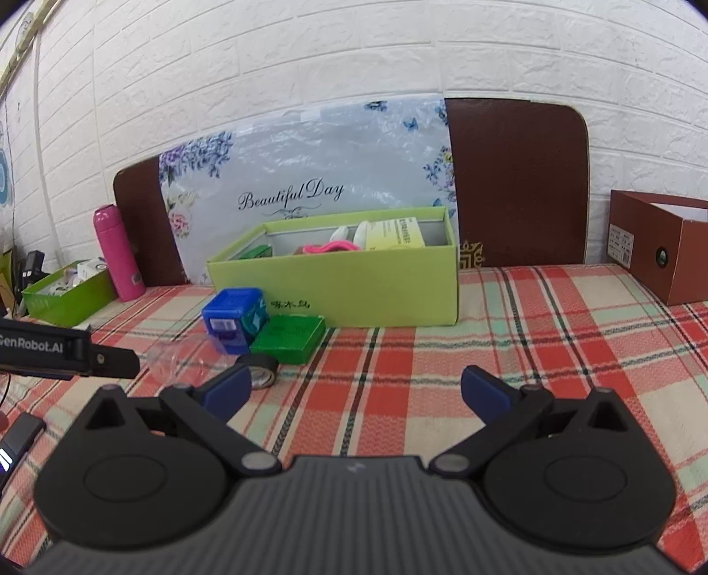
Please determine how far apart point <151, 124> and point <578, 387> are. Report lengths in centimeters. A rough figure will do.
About 74 cm.
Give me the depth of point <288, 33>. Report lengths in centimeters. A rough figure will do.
About 39 cm.
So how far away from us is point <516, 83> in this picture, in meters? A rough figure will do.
About 0.36 m.
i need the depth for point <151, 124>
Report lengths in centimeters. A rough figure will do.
About 48 cm.
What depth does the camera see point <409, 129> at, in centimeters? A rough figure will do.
About 41 cm.
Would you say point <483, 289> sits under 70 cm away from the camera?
Yep.
